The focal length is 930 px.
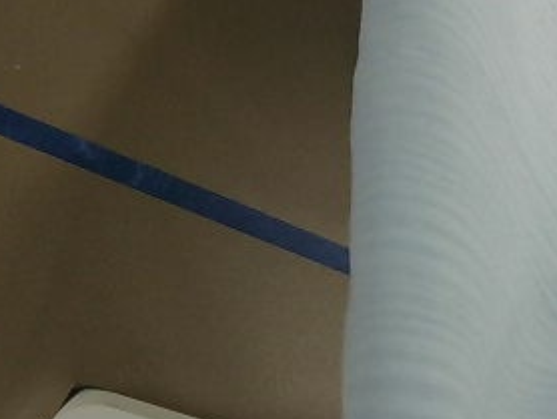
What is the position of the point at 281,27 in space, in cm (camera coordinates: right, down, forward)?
(0.1, -6.3, 31.8)

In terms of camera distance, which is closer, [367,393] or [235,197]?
[367,393]

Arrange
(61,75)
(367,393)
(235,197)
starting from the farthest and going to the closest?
(235,197) > (61,75) > (367,393)

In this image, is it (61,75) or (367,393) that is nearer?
(367,393)

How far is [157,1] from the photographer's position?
12.24 inches

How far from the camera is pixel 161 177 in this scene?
1.076 ft

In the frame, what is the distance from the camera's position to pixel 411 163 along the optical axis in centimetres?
22.8

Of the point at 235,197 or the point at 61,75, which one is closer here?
the point at 61,75

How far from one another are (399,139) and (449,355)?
2.35 inches

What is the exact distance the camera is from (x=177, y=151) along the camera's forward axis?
327 mm

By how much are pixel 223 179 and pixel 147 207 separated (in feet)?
0.093

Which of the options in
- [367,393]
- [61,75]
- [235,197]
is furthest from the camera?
[235,197]

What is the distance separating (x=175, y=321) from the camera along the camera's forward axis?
0.341 meters

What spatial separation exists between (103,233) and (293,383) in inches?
3.61

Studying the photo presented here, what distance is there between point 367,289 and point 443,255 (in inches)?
0.85

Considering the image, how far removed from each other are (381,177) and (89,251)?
0.458 feet

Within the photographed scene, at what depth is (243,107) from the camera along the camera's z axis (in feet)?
1.071

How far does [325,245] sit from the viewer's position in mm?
345

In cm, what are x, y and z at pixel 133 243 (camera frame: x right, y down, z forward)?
(-5.1, 1.2, 33.1)

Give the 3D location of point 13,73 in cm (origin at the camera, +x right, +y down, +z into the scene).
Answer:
(-8.7, -4.5, 31.1)

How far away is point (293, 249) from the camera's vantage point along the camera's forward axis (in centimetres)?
34.3

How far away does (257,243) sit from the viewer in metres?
0.341

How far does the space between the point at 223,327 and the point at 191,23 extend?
4.37 inches
